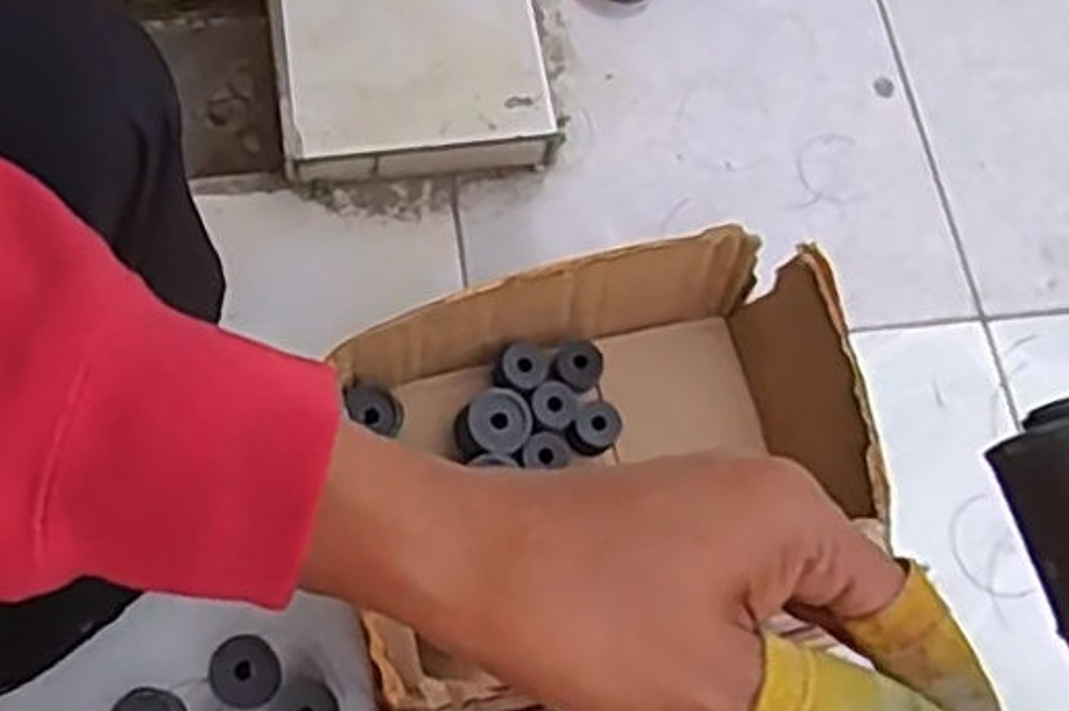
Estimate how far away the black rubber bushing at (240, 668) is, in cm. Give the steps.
Edge pixels: (245, 634), (245, 710)
Physical size ≈ 5.0 cm
Size in the image = 710 - 634 = 76 px
Focal length ≈ 1170 px
Distance = focal length × physical size / size in the image = 1170 × 5.0 / 76 = 77.0 cm
